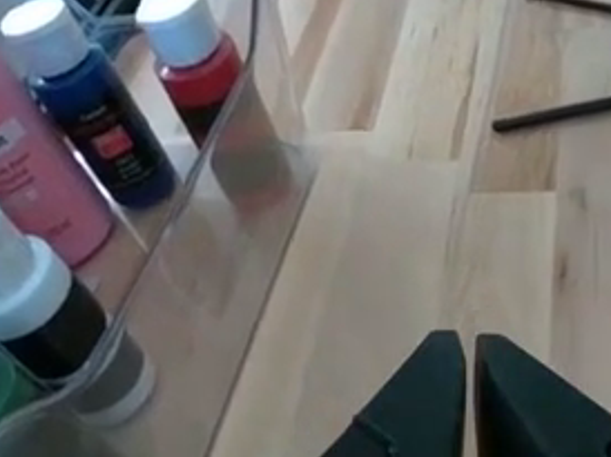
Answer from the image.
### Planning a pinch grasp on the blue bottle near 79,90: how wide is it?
About 0.032 m.

